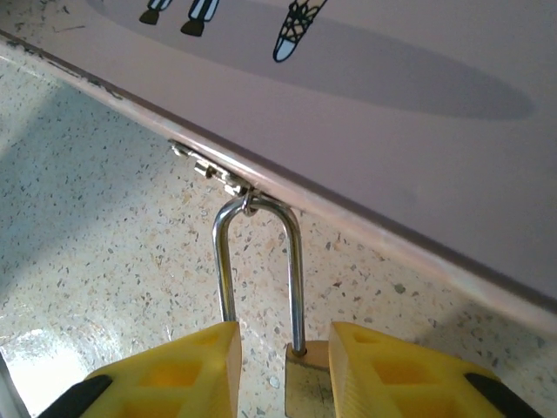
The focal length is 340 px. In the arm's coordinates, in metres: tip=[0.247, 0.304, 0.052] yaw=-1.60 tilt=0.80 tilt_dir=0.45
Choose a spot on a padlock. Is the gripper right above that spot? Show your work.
Padlock: at (300, 366)
Where the gripper would land: (306, 332)
Gap right in the image: about -0.004 m
Gap up in the image: about -0.011 m
Image right, in the arm's axes = (cos(yaw), sin(yaw)) = (cos(-1.60), sin(-1.60)) = (-0.029, -1.000)
Image up, in the arm's axes = (-sin(yaw), cos(yaw)) = (1.000, -0.029)
Move = gap right * image right + gap up * image up = -0.004 * (-0.029, -1.000) + (-0.011) * (1.000, -0.029) = (-0.011, 0.004) m
Goal = tip + move = (0.247, 0.304) + (-0.011, 0.004) = (0.236, 0.308) m
Distance to move = sqrt((-0.011)^2 + 0.004^2) = 0.012 m
Lined up (within 0.02 m)? 0.012 < 0.02, so yes
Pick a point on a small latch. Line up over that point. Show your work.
Small latch: at (209, 165)
Where the gripper would land: (306, 332)
Gap right in the image: about 0.004 m
Gap up in the image: about 0.035 m
Image right, in the arm's axes = (cos(yaw), sin(yaw)) = (cos(-1.60), sin(-1.60)) = (-0.029, -1.000)
Image up, in the arm's axes = (-sin(yaw), cos(yaw)) = (1.000, -0.029)
Move = gap right * image right + gap up * image up = 0.004 * (-0.029, -1.000) + 0.035 * (1.000, -0.029) = (0.035, -0.005) m
Goal = tip + move = (0.247, 0.304) + (0.035, -0.005) = (0.282, 0.299) m
Distance to move = sqrt(0.035^2 + (-0.005)^2) = 0.035 m
Lined up already (within 0.02 m)? 0.035 >= 0.02, so no
